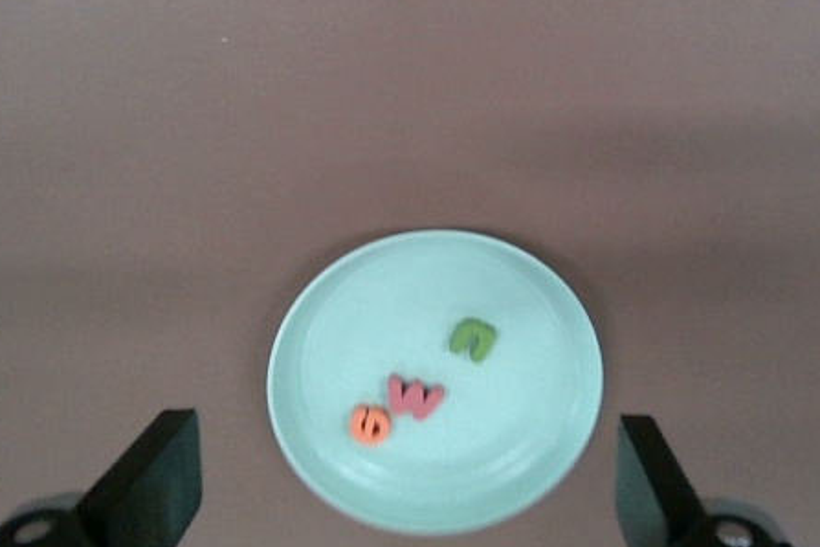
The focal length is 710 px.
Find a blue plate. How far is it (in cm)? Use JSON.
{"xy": [376, 316], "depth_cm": 42.8}
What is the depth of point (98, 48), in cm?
39.3
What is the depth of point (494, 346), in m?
0.44
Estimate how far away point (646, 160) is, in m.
0.42
